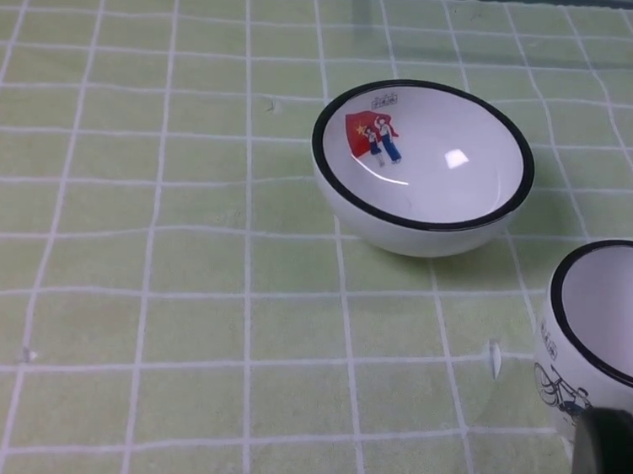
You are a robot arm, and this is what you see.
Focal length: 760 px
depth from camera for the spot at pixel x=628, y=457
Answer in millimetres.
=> 94 mm
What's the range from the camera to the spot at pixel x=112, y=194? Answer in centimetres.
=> 41.3 cm
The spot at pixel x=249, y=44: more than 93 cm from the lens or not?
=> No
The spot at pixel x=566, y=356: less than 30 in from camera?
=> Yes
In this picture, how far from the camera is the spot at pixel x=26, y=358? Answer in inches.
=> 13.6 in
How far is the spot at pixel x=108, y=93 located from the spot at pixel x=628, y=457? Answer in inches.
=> 16.5 in
